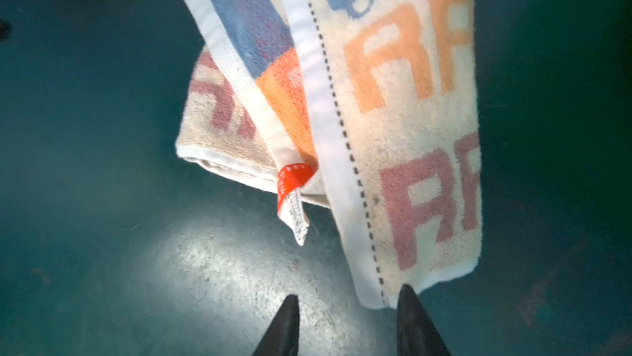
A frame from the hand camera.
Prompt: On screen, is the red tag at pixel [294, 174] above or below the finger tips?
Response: Above.

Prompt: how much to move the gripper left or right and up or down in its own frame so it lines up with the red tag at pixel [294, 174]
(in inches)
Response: left 0.8, then up 0.9

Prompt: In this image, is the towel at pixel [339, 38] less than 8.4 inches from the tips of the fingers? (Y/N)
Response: Y.

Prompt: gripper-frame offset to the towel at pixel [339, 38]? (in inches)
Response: right 0.2, then up 3.3, then forward 2.8

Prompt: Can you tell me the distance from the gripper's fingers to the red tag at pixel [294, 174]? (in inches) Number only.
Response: 2.5

